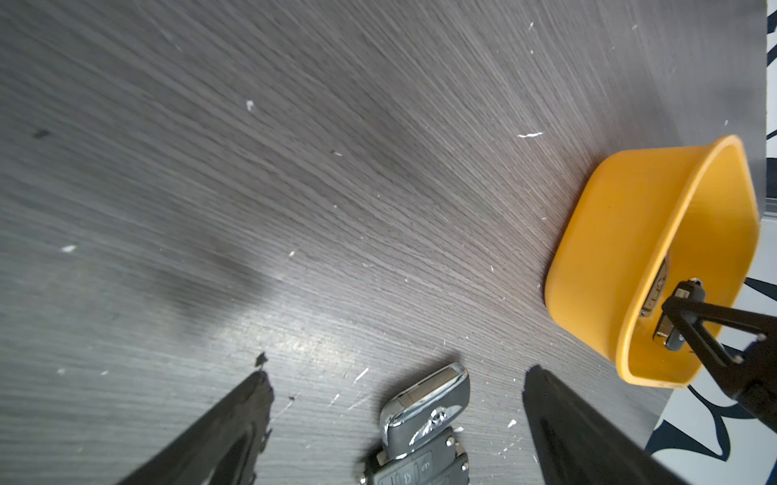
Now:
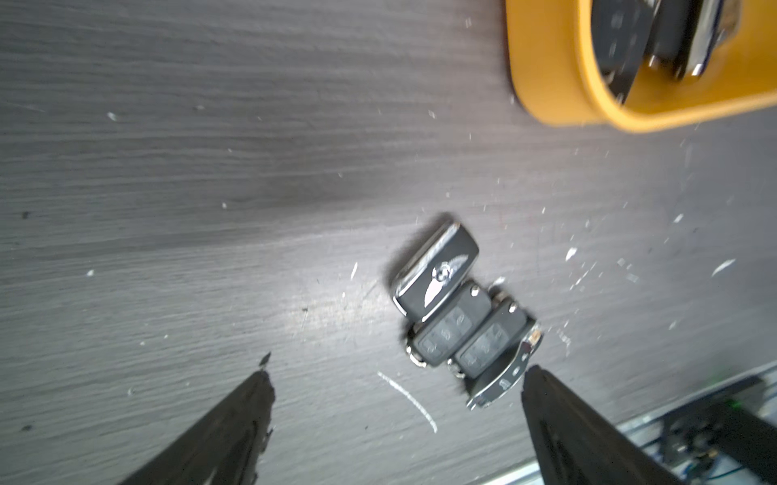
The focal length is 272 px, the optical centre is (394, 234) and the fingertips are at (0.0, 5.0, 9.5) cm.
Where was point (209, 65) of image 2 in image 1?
[371, 127]
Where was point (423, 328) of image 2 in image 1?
[391, 464]
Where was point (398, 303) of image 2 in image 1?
[386, 430]
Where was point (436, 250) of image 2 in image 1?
[444, 391]
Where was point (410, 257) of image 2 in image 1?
[414, 382]
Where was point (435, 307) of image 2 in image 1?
[415, 448]
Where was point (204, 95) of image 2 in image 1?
[348, 147]
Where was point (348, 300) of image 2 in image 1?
[337, 404]
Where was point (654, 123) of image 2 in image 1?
[637, 381]
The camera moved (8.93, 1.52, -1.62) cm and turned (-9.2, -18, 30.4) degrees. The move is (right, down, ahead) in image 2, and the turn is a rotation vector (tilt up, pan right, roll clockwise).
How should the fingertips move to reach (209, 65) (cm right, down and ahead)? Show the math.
Same point in image 1: (371, 127)
Lens distortion: small
Corrected for the turn = (371, 127) rotated by (9.2, 18, -30.4) degrees = (388, 82)
Disparity in x = 388 - 209 = 179 px
Pixels from centre = 388 - 394 = -6 px
Depth = (focal length · move right - pixels from centre · move ahead) / disparity = (272 · 8.93 - (-6) · (-1.62)) / 179 = (2428.96 - 9.72) / 179 = 2419.24 / 179 = 13.5 cm
Right of the camera ≈ -9.2 cm
Down from the camera ≈ -7.9 cm
From the fingertips = (right, down, depth) - fingertips = (-9.2, -7.9, 13.5) - (0.0, 5.0, 9.5) = (-9.2, -12.9, 4.0) cm
Is that point where the fingertips would close? no
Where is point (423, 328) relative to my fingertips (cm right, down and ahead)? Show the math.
Same point in image 1: (391, 464)
Lens distortion: small
Corrected for the turn = (391, 464) rotated by (9.2, 18, -30.4) degrees = (579, 368)
Disparity in x = 579 - 423 = 156 px
Pixels from centre = 579 - 394 = 185 px
Depth = (focal length · move right - pixels from centre · move ahead) / disparity = (272 · 8.93 - 185 · (-1.62)) / 156 = (2428.96 - (-299.7)) / 156 = 2728.66 / 156 = 17.5 cm
Right of the camera ≈ 1.9 cm
Down from the camera ≈ 5.7 cm
From the fingertips = (right, down, depth) - fingertips = (1.9, 5.7, 17.5) - (0.0, 5.0, 9.5) = (1.9, 0.7, 8.0) cm
Is that point where the fingertips would close? no
